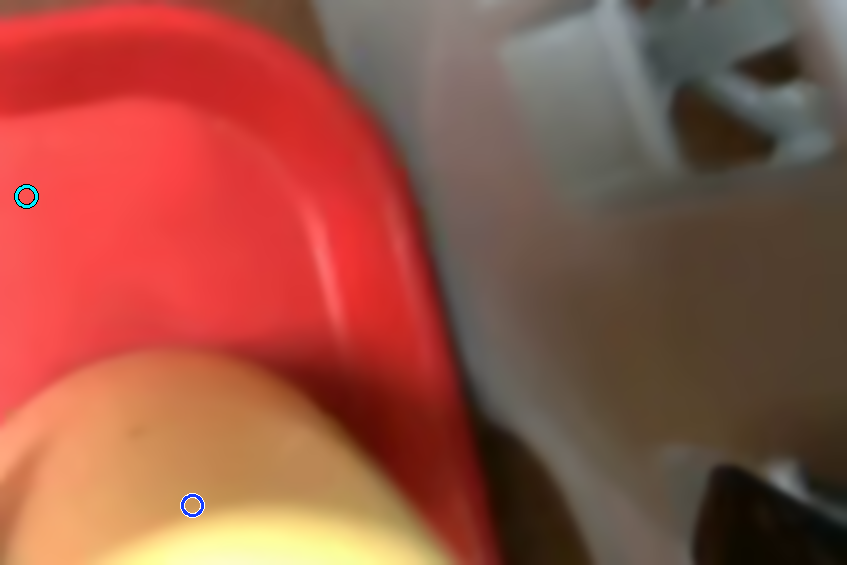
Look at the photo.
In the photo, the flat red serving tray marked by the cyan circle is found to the left of the gripper.
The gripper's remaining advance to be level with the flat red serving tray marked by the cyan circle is 6.3 cm.
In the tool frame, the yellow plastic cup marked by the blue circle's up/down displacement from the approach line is 1.6 cm up.
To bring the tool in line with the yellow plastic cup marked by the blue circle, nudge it left.
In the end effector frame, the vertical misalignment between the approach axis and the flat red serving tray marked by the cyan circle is 1.1 cm up.
